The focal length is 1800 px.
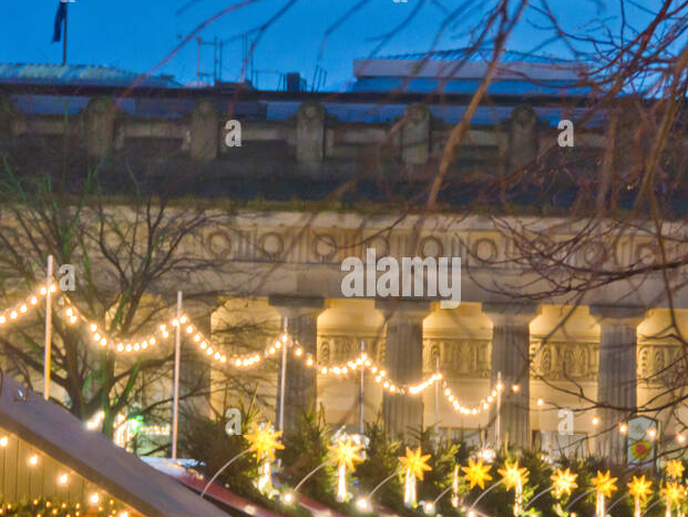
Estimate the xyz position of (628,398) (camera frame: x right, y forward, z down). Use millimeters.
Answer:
(8382, 52764, 4122)

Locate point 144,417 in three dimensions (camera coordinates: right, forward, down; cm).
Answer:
(-417, 3774, 332)

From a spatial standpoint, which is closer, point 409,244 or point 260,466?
point 409,244

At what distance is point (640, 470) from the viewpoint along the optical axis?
47091 mm

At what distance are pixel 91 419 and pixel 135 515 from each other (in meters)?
13.9

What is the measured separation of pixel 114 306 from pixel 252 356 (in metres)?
3.95

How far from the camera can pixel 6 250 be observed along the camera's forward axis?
41.1m

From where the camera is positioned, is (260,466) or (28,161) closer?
(260,466)

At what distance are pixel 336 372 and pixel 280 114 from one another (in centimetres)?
3298

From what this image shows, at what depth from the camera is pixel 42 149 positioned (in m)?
48.4

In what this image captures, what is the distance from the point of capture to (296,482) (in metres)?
28.7

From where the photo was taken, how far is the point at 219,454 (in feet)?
87.5

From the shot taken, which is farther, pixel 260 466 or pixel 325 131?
pixel 325 131

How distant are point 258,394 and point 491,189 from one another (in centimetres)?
5112

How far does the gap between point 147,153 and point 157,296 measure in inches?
363

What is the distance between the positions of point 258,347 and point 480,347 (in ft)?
95.3

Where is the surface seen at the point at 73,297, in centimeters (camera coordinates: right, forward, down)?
(-607, 4071, 89)

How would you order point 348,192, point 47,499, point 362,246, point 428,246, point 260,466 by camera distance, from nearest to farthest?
point 348,192 < point 362,246 < point 47,499 < point 260,466 < point 428,246

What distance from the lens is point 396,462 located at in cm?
3283

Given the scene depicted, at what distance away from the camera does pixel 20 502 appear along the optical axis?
18.9 metres

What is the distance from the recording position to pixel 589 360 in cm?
7647

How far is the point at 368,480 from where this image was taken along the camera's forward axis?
3199cm

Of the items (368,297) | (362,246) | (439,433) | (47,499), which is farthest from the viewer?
(368,297)
